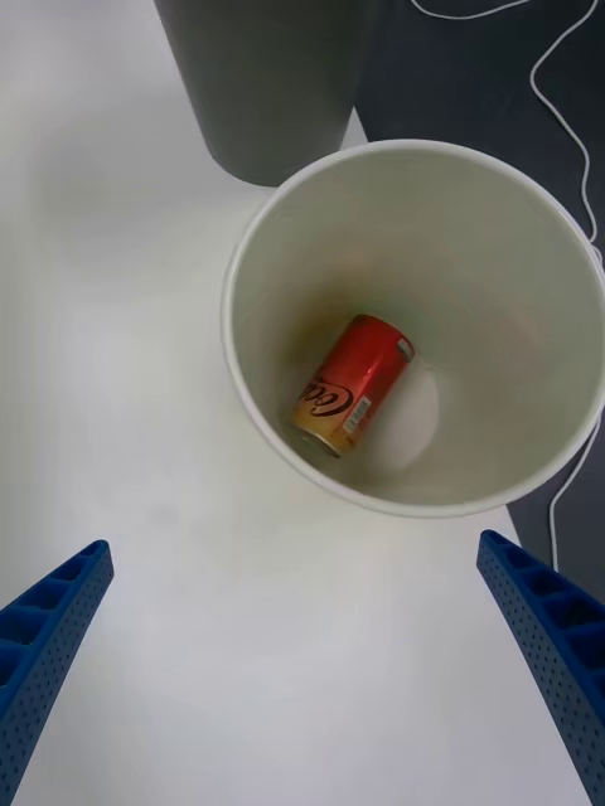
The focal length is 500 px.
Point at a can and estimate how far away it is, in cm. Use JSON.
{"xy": [354, 401], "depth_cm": 42.5}
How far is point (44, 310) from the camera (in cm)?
49.9
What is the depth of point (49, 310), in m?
0.50
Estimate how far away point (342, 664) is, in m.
0.45
